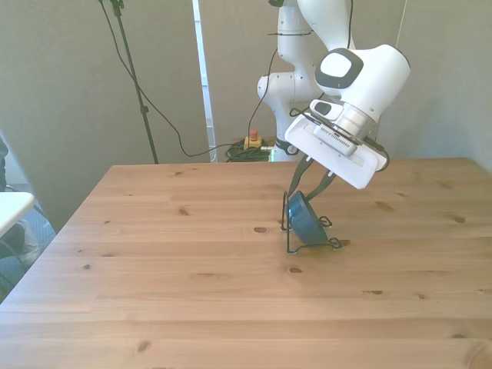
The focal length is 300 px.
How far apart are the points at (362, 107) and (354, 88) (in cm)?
4.2
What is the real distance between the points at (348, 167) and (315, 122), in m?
0.112
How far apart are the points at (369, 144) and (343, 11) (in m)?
0.339
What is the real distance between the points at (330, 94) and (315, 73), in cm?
5.5
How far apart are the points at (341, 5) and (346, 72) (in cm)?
22.8
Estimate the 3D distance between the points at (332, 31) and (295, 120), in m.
0.275
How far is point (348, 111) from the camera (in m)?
0.571
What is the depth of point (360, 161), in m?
0.592
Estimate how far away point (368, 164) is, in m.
0.585
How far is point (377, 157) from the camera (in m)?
0.579
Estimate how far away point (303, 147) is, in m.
0.629
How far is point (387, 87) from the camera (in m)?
0.549
